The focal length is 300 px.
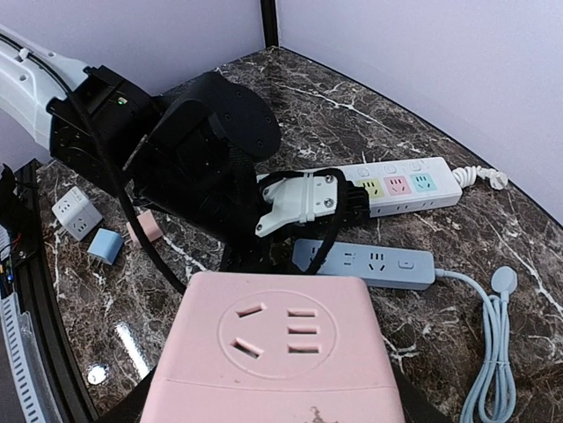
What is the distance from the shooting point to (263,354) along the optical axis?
7.1 cm

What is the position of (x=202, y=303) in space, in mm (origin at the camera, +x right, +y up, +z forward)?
(-21, -27, 85)

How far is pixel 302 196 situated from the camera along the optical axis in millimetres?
256

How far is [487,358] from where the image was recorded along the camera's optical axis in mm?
255

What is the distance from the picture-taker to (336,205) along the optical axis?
0.771 feet

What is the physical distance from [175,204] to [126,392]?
167mm

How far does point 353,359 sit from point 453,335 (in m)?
0.318

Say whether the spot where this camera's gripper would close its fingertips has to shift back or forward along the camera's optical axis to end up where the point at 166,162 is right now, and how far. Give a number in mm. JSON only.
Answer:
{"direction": "forward", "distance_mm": 113}

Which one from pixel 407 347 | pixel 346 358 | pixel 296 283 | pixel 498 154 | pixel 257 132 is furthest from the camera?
pixel 498 154

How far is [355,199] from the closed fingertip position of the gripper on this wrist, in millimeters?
169

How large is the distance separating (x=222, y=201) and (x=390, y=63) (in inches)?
19.96

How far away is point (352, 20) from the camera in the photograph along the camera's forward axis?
54.5cm

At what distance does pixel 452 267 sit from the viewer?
0.347 meters

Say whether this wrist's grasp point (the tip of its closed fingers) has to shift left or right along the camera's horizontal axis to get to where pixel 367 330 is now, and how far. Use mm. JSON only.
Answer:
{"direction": "right", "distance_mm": 26}

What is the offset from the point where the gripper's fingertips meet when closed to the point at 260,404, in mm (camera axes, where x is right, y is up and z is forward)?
(-3, 9, -35)

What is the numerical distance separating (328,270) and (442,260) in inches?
6.39

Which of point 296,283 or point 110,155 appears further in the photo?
point 110,155

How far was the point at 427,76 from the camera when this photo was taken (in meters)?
0.484

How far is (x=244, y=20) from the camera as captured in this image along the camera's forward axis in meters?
0.711

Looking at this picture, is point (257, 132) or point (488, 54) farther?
point (488, 54)

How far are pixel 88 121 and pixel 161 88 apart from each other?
1.986 feet

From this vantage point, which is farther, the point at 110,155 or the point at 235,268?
the point at 235,268

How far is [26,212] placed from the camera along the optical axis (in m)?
0.435

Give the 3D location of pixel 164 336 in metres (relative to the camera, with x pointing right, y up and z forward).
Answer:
(-0.131, -0.149, 0.327)

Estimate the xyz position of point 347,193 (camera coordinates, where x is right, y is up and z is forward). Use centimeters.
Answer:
(6.0, 1.5, 23.9)

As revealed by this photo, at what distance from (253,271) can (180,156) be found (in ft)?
0.377

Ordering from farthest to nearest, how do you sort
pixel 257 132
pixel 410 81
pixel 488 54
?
pixel 410 81 > pixel 488 54 > pixel 257 132
